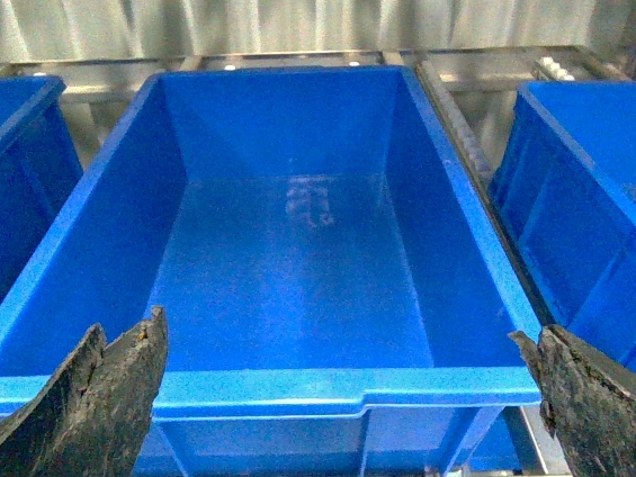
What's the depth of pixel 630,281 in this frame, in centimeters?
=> 36.8
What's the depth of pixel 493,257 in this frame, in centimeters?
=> 34.3
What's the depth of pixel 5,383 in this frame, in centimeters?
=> 25.5
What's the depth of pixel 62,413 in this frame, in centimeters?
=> 7.0
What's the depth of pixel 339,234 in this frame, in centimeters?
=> 62.6
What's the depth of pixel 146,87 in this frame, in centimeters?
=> 59.1
